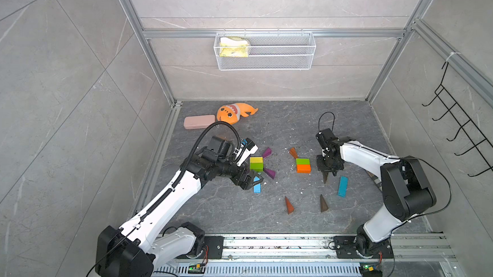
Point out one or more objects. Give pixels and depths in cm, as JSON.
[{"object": "orange brown wedge block", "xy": [292, 151], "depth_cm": 99.1}, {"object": "dark brown wedge block", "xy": [324, 206], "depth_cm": 82.0}, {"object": "purple wedge block", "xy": [271, 174], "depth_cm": 92.3}, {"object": "small teal block", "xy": [343, 179], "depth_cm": 91.0}, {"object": "yellow white cloth", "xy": [229, 46], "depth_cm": 88.4}, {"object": "reddish brown wedge block", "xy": [290, 208], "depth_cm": 82.5}]
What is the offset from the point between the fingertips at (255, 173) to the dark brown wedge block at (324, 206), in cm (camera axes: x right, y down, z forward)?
27.3, 15.0, 6.5
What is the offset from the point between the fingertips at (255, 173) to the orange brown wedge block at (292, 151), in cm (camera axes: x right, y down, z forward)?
17.3, -4.1, 23.6
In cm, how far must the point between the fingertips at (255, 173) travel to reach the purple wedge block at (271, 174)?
18.9
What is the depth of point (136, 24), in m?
0.89
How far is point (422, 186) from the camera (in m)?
0.48
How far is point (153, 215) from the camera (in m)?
0.44
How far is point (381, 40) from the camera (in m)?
0.98
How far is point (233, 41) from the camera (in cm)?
87.2
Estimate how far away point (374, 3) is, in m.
0.86
